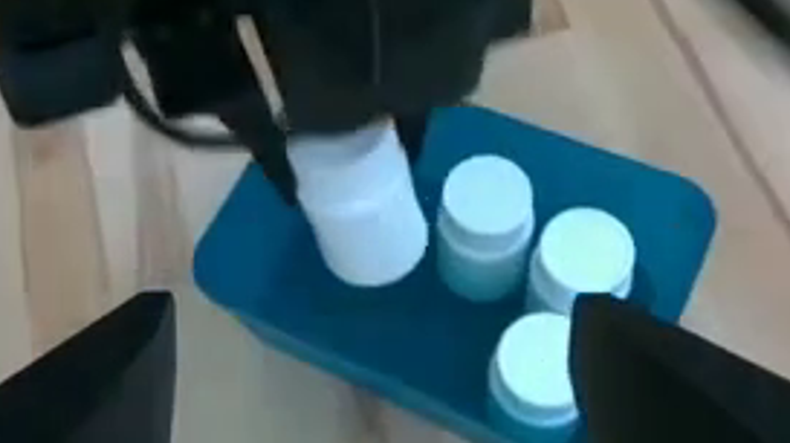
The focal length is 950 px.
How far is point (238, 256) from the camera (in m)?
0.42
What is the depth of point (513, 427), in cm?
35.2
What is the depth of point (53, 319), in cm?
46.3
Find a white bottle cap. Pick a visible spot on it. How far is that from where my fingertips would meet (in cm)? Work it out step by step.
Where the fingertips would meet: pixel (396, 343), depth ≈ 10.9 cm
White bottle cap: pixel (531, 372), depth ≈ 34.3 cm
Forward = object depth − fingertip depth = 34.3 − 10.9 = 23.4 cm
Right of the fingertips ≈ 7.2 cm
Down from the fingertips ≈ 5.0 cm
Straight-line distance = √(forward² + right² + down²) = √(23.4² + 7.2² + 5.0²) = 25.0 cm
